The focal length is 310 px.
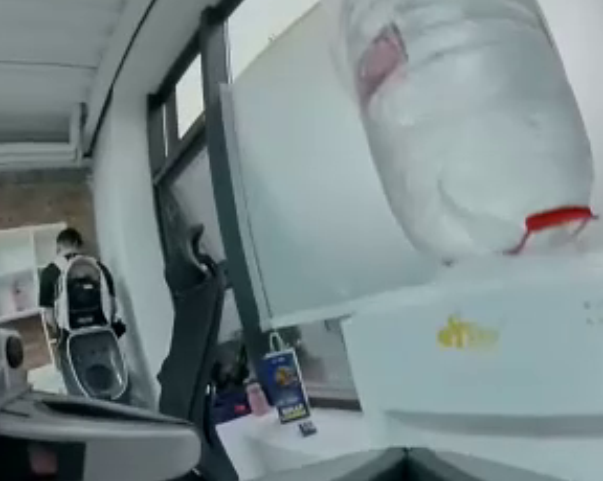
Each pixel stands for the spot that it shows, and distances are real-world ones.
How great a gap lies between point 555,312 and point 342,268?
1028 millimetres

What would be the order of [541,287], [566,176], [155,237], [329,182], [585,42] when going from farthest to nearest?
[155,237]
[329,182]
[585,42]
[566,176]
[541,287]

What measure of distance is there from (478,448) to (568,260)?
208mm

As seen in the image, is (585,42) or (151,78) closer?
(585,42)

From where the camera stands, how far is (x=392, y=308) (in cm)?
27.1

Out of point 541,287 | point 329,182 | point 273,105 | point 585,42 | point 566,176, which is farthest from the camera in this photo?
point 273,105

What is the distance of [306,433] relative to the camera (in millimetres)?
1022

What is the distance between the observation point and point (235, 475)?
82.5cm

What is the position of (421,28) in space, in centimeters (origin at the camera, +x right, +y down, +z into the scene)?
(10.2, -21.2, 27.1)

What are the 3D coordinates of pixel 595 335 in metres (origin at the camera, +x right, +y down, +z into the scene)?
(0.187, 0.058, 0.139)

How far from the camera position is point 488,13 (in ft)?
0.792

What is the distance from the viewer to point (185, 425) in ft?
0.522

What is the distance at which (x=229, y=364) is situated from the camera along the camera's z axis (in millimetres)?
1757

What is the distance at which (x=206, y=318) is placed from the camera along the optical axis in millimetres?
870

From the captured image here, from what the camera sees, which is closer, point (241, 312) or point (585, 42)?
point (585, 42)

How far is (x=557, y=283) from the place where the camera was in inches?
6.41

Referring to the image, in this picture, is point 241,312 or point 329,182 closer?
point 329,182

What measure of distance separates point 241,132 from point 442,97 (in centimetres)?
148.1

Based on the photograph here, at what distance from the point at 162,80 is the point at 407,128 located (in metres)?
2.601

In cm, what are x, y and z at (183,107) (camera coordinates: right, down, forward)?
(-83.5, -90.7, 221.6)

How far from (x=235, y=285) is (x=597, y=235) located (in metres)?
1.468

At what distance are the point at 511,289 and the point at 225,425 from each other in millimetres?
1519

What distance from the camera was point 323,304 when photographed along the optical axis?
1.279 m
